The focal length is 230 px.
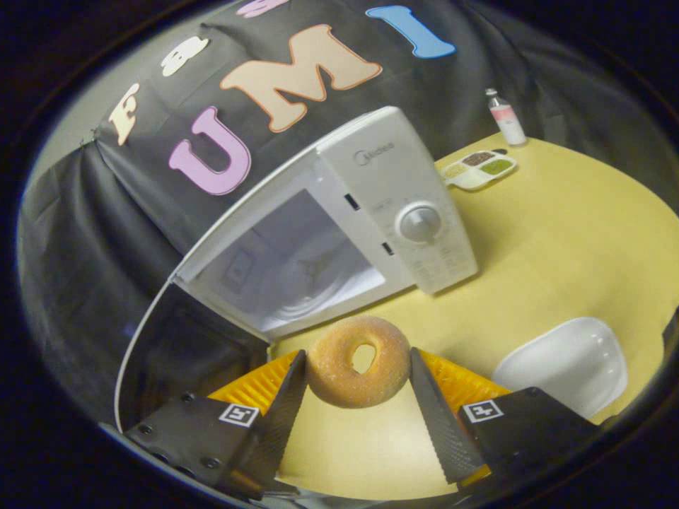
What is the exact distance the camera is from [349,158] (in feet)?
0.567

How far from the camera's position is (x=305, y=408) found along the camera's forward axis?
0.918ft

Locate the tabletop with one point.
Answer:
(561,233)

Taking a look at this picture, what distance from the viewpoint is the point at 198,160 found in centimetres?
56.0

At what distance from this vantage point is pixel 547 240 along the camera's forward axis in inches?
8.67

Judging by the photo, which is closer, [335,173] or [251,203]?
[335,173]

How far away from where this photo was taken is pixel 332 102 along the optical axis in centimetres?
46.0

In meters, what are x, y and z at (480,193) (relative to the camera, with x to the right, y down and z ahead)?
(0.286, -0.145, 0.381)

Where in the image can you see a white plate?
(564, 365)

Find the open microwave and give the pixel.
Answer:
[327,226]

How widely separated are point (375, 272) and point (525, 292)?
21.8 cm

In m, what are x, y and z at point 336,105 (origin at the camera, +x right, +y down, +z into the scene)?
(-0.017, -0.439, 0.467)

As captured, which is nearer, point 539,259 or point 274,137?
point 539,259

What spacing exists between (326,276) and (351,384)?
28.8 centimetres

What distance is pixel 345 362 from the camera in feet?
0.399

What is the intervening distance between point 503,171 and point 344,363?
49.6cm

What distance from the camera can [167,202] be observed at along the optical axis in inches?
25.26

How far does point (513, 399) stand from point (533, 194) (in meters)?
0.419

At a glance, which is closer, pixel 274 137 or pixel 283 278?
pixel 283 278

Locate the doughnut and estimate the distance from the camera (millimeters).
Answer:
(358,362), 288 millimeters

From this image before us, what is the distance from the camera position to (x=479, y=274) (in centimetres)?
27.0
